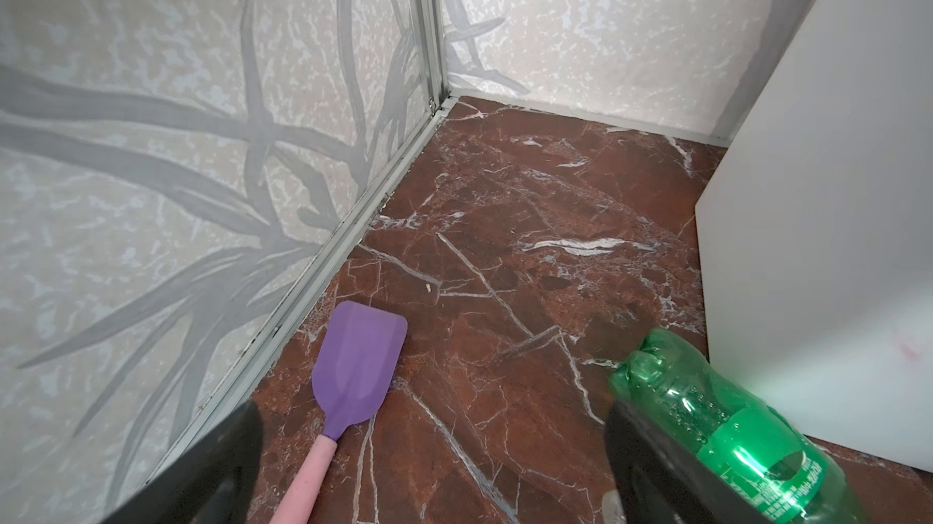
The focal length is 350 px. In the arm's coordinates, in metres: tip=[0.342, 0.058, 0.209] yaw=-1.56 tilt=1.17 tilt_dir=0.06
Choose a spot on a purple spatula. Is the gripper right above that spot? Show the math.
Purple spatula: pixel (359, 361)
Where the gripper would land: (461, 494)
Error right in the picture ≈ -0.078 m
Error up in the picture ≈ 0.084 m
Picture right, in the arm's axes = (cos(yaw), sin(yaw)) = (cos(-1.56), sin(-1.56)) = (0.011, -1.000)
Picture up, in the arm's axes = (-sin(yaw), cos(yaw)) = (1.000, 0.011)
Move = error right × picture right + error up × picture up = -0.078 × (0.011, -1.000) + 0.084 × (1.000, 0.011) = (0.083, 0.079) m
Target = tip + move = (0.342, 0.058) + (0.083, 0.079) = (0.425, 0.137) m
Length of the move = √(0.083² + 0.079²) = 0.115 m
Lined up (within 0.02 m)? 0.115 ≥ 0.02, so no
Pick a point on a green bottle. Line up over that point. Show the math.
Green bottle: pixel (735, 431)
Where the gripper would land: (461, 494)
Error right in the picture ≈ 0.163 m
Error up in the picture ≈ 0.020 m
Picture right, in the arm's axes = (cos(yaw), sin(yaw)) = (cos(-1.56), sin(-1.56)) = (0.011, -1.000)
Picture up, in the arm's axes = (-sin(yaw), cos(yaw)) = (1.000, 0.011)
Move = error right × picture right + error up × picture up = 0.163 × (0.011, -1.000) + 0.020 × (1.000, 0.011) = (0.022, -0.163) m
Target = tip + move = (0.342, 0.058) + (0.022, -0.163) = (0.364, -0.105) m
Length of the move = √(0.022² + (-0.163)²) = 0.164 m
Lined up before moving (within 0.02 m)? 0.164 ≥ 0.02, so no
